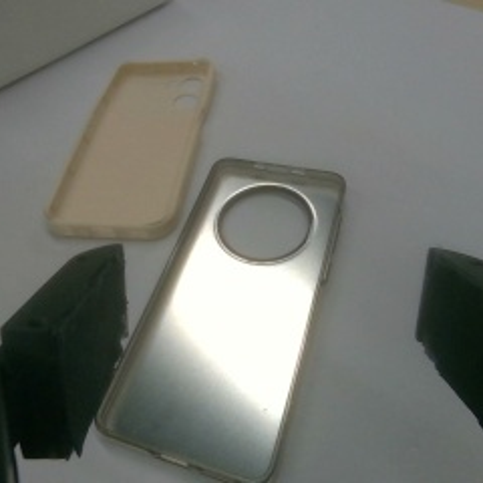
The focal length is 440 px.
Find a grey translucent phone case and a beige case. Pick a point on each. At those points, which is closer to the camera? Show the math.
Grey translucent phone case: at (196, 403), depth ≈ 19.2 cm
Beige case: at (125, 180), depth ≈ 28.1 cm
Depths: 19.2 < 28.1
Closer to the camera: grey translucent phone case
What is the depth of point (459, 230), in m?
0.232
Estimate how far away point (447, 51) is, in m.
0.331
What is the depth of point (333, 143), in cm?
28.2
